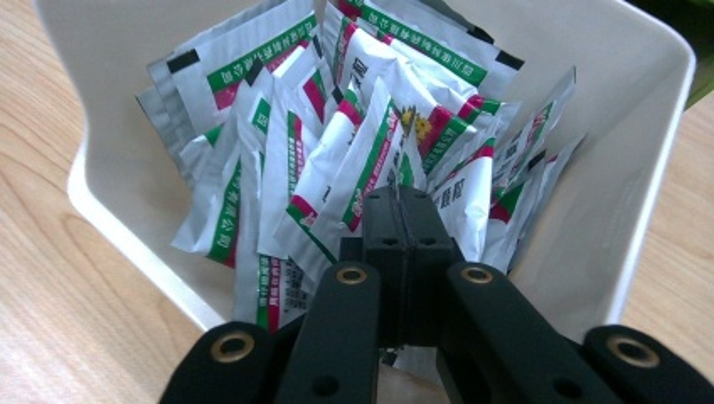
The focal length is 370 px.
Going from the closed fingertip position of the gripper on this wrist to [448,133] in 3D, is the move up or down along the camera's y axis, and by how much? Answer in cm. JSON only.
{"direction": "up", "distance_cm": 3.4}

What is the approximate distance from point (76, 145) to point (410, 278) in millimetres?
183

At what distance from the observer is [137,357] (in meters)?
0.14

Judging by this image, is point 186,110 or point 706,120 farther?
point 706,120

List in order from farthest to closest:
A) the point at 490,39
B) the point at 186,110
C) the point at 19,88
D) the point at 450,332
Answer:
the point at 19,88 → the point at 490,39 → the point at 186,110 → the point at 450,332

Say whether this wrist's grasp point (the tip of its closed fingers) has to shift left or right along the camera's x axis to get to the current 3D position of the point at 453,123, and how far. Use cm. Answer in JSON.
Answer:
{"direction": "right", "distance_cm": 2.7}

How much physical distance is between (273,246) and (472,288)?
0.06 m

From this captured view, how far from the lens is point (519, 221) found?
5.72 inches

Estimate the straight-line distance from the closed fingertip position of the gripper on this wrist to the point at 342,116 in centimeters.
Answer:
4.6

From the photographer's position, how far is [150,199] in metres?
0.13

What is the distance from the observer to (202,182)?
4.09 inches

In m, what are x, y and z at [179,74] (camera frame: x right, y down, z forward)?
(-0.053, -0.039, 0.110)

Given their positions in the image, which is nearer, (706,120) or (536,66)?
(536,66)

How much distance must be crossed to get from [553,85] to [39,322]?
22.1 cm

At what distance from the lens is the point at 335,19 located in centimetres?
15.0

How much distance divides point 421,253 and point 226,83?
0.09 metres

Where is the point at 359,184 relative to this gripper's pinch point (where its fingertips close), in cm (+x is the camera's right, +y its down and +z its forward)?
(-0.8, -1.4, 0.0)

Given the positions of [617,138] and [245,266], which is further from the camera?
[617,138]

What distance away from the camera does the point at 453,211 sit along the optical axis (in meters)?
0.11

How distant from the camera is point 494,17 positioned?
0.14 metres

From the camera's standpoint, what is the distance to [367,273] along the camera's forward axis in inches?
2.90

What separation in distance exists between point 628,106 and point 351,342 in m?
0.13

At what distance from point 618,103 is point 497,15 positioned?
0.06 metres

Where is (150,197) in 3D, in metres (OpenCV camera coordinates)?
(-0.073, -0.002, 0.130)

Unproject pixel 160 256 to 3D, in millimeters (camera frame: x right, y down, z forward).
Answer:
(-57, 16, 106)

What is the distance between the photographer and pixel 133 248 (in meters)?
0.11

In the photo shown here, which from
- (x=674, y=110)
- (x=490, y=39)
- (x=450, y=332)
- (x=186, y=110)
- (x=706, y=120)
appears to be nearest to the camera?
(x=450, y=332)
